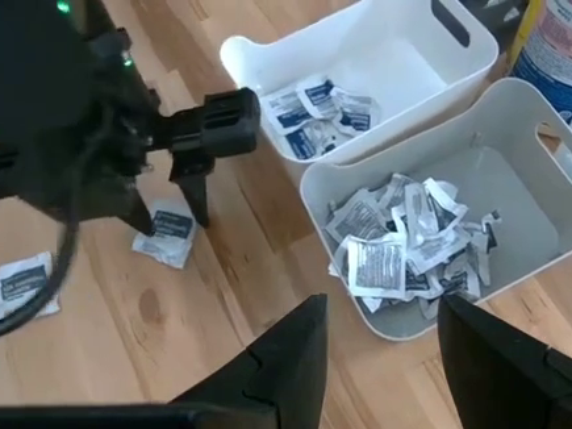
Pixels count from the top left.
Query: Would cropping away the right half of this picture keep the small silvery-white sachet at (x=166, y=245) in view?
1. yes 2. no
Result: 1
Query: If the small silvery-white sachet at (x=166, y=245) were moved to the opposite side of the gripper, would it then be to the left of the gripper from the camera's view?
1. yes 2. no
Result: 2
